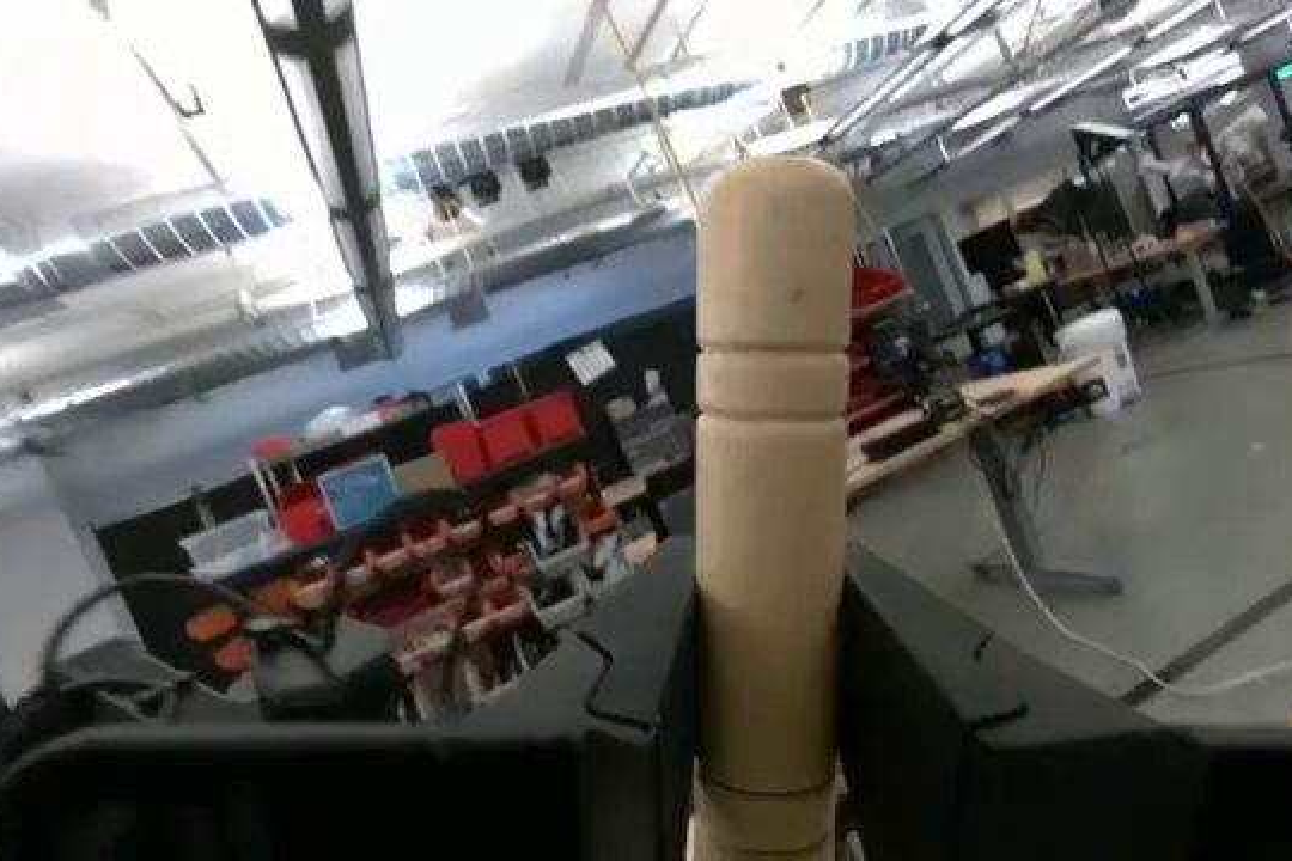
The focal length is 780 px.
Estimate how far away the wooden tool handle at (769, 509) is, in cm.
8.5
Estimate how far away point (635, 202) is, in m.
4.815
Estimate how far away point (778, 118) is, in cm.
490.9
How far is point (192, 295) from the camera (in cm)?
397.6
